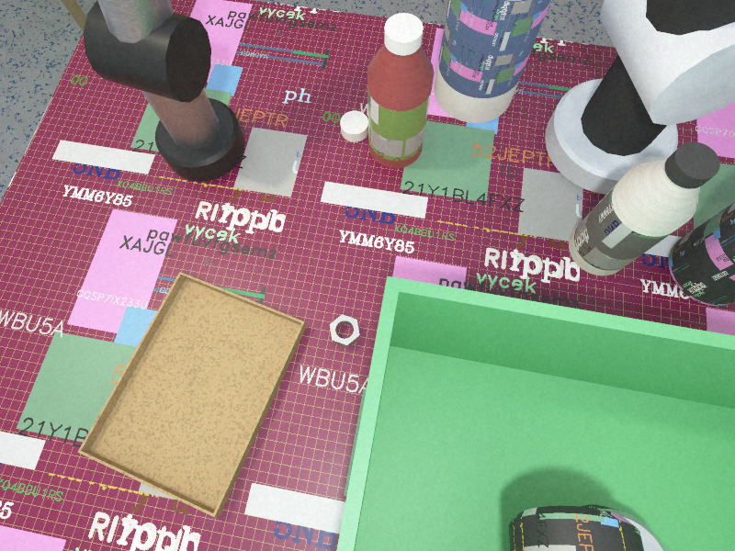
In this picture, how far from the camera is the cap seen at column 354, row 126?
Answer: 51.6 cm
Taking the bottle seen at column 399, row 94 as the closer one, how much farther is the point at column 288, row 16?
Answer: 17.8 cm
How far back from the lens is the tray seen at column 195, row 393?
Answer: 43.6 cm
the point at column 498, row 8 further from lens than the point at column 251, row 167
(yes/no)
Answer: no
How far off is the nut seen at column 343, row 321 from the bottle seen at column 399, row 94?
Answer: 20.7 cm
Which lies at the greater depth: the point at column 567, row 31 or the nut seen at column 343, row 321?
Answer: the point at column 567, row 31
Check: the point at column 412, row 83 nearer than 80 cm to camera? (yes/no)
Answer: yes
